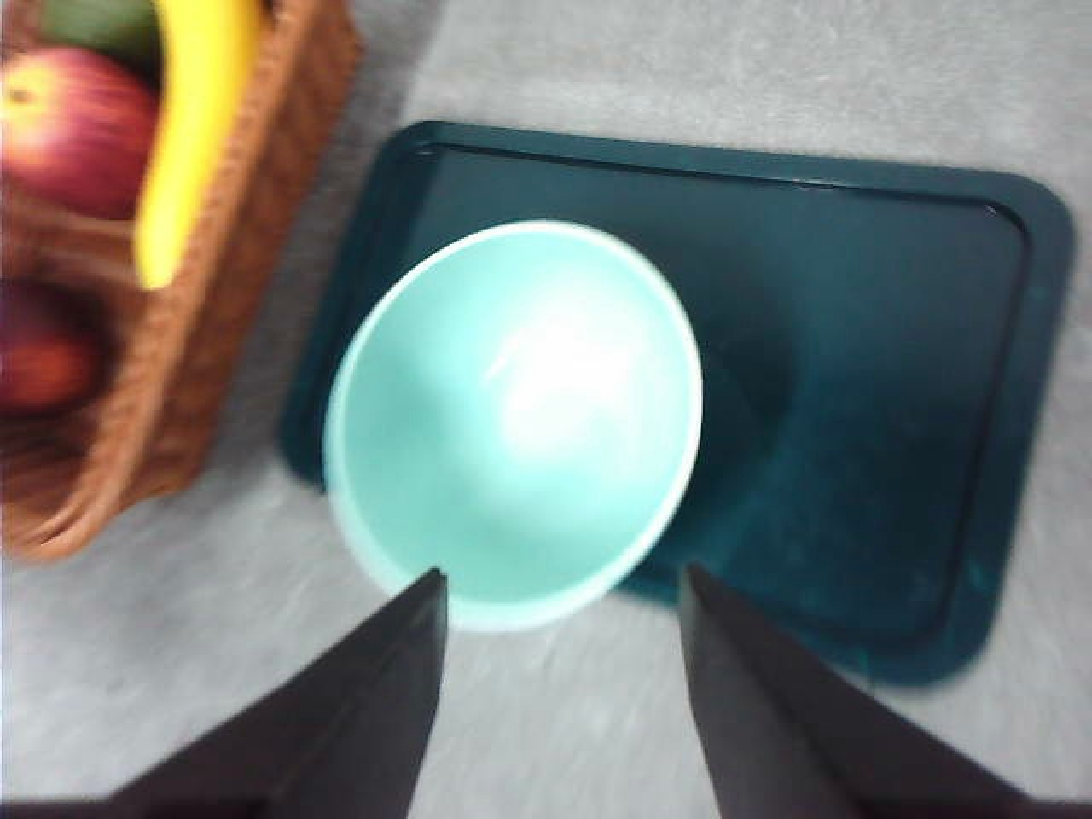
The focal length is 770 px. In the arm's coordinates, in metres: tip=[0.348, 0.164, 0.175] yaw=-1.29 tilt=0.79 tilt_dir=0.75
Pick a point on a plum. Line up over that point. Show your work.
Plum: at (43, 350)
Going straight down, the gripper lands at: (738, 626)
Offset right in the image ≈ -0.269 m
Offset up in the image ≈ 0.110 m
Image right, in the arm's axes = (cos(yaw), sin(yaw)) = (cos(-1.29), sin(-1.29)) = (0.277, -0.961)
Image up, in the arm's axes = (-sin(yaw), cos(yaw)) = (0.961, 0.277)
Move = offset right × image right + offset up × image up = -0.269 × (0.277, -0.961) + 0.110 × (0.961, 0.277) = (0.031, 0.289) m
Target = tip + move = (0.348, 0.164) + (0.031, 0.289) = (0.379, 0.453) m
Distance to move = √(0.031² + 0.289²) = 0.291 m
Lined up to begin with (within 0.02 m)? 0.291 ≥ 0.02, so no
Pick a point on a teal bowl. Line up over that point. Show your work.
Teal bowl: at (514, 412)
Going straight down, the gripper lands at: (738, 626)
Offset right in the image ≈ -0.074 m
Offset up in the image ≈ 0.075 m
Image right, in the arm's axes = (cos(yaw), sin(yaw)) = (cos(-1.29), sin(-1.29)) = (0.277, -0.961)
Image up, in the arm's axes = (-sin(yaw), cos(yaw)) = (0.961, 0.277)
Move = offset right × image right + offset up × image up = -0.074 × (0.277, -0.961) + 0.075 × (0.961, 0.277) = (0.052, 0.092) m
Target = tip + move = (0.348, 0.164) + (0.052, 0.092) = (0.400, 0.256) m
Distance to move = √(0.052² + 0.092²) = 0.106 m
Lined up to begin with (within 0.02 m)? 0.106 ≥ 0.02, so no
